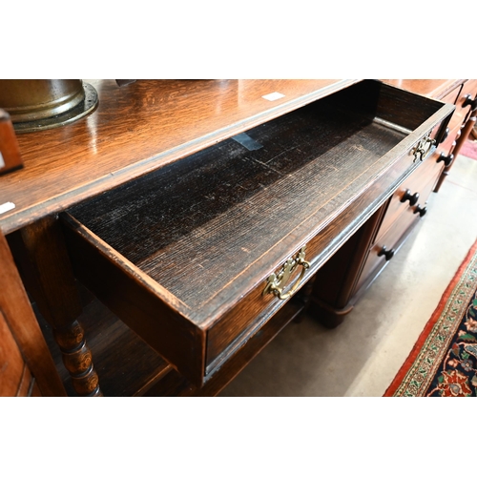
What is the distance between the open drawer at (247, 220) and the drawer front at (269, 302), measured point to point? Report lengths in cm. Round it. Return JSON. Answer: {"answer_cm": 20}
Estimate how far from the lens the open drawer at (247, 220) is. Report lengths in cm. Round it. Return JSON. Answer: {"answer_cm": 119}
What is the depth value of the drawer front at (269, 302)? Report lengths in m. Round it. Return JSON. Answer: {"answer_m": 1.04}
